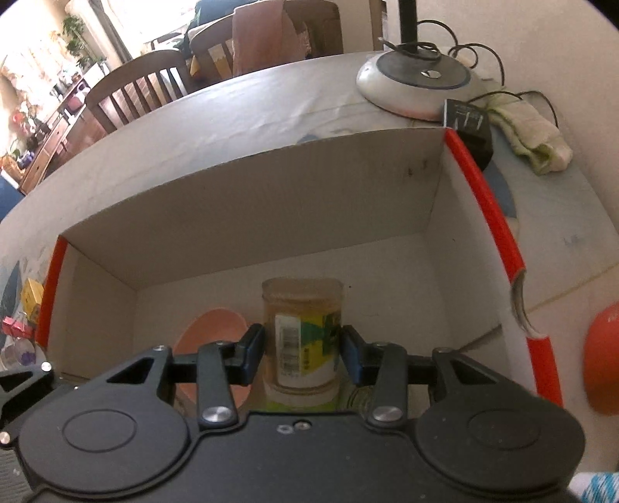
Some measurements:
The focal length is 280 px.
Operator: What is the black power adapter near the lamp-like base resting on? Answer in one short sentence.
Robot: The black power adapter is resting on the table.
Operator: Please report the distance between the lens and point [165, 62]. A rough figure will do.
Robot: 24 inches
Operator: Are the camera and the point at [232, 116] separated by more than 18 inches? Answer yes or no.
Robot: no
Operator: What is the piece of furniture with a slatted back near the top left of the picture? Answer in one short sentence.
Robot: It is a wooden chair.
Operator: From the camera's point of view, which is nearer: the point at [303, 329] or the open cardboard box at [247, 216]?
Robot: the point at [303, 329]
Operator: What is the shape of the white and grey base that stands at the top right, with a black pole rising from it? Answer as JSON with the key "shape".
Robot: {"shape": "round"}
